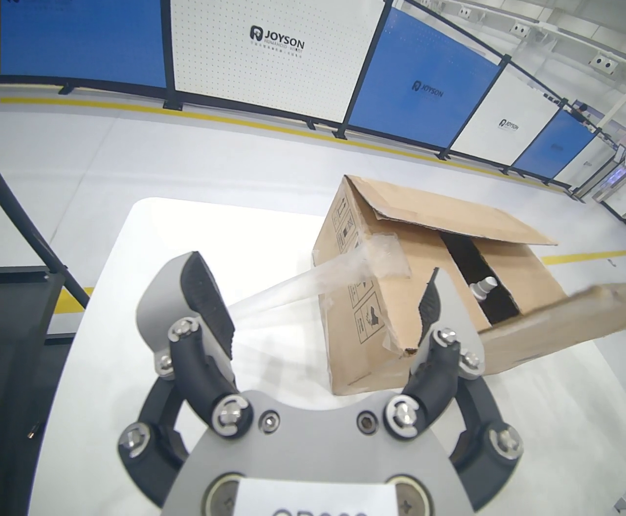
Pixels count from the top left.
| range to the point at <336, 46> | 67.2 in |
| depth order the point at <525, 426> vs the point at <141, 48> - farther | the point at <141, 48> |
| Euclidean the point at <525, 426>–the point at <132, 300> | 23.6 in |
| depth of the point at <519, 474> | 11.2 in |
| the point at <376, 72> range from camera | 75.5 in |
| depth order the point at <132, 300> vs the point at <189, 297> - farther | the point at <132, 300> |
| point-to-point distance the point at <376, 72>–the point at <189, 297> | 98.1 in |
